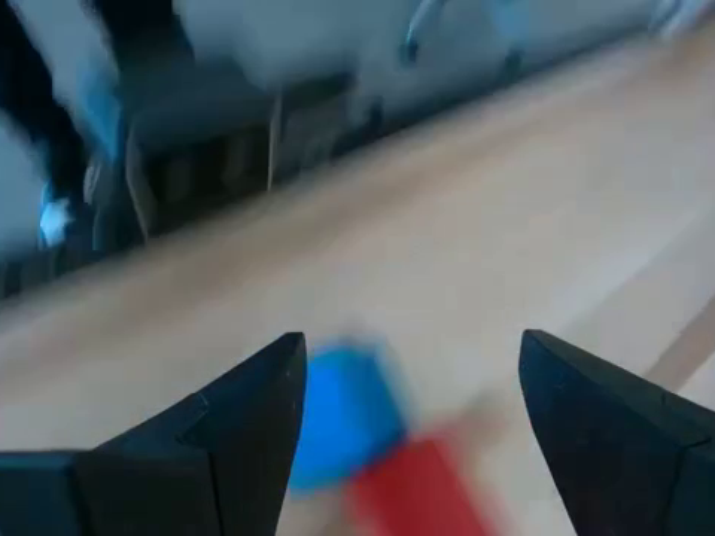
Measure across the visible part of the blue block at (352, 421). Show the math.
Physical span ~ 4.3 cm
Edge pixels: (343, 478), (365, 344)
Span in the image = sqrt((365 - 343)**2 + (478 - 344)**2) = 136 px
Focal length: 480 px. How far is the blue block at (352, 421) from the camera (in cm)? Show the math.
Depth = focal length * physical span / span in the image = 480 * 4.3 / 136 = 15.2 cm
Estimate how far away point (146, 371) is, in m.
0.15
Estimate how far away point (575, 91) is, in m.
0.27
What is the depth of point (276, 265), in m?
0.17
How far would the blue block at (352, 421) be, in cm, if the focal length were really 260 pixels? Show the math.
Depth = focal length * physical span / span in the image = 260 * 4.3 / 136 = 8.2 cm
